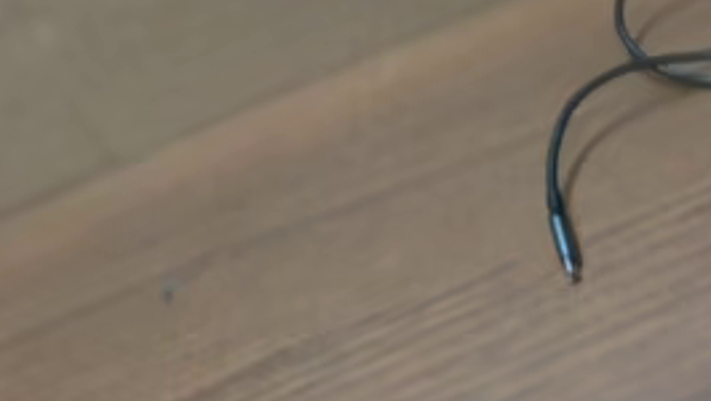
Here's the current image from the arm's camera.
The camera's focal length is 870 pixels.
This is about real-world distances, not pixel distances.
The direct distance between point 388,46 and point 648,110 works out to 21.8 centimetres.
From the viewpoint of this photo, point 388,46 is 60.2 centimetres away.
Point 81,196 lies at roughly 61.3 centimetres from the camera.
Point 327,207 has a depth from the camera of 47.9 centimetres.
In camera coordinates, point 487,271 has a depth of 38.7 centimetres.
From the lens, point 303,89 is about 60.4 centimetres away.
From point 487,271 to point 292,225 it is 13.0 centimetres.
